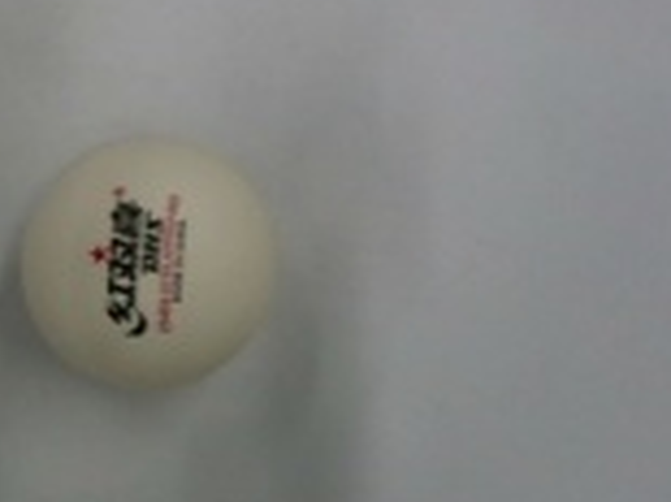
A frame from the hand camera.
For this image, determine the depth of pixel (x=313, y=222). I need it in centimeters. Answer in JSON.

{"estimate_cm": 17.5}

Where along the depth axis is pixel (x=417, y=201), counting from the camera in centimeters? Answer in JSON.

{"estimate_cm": 17.8}

Tell me the distance from the camera to pixel (x=296, y=84). I need it in centimeters. Answer in JSON.

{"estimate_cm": 17.5}

How far back from the lens is pixel (x=551, y=452) in centimeters? Answer in JSON.

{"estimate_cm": 17.9}

How far back from the lens is pixel (x=400, y=361) in centimeters? Answer in JSON.

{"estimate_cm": 17.6}

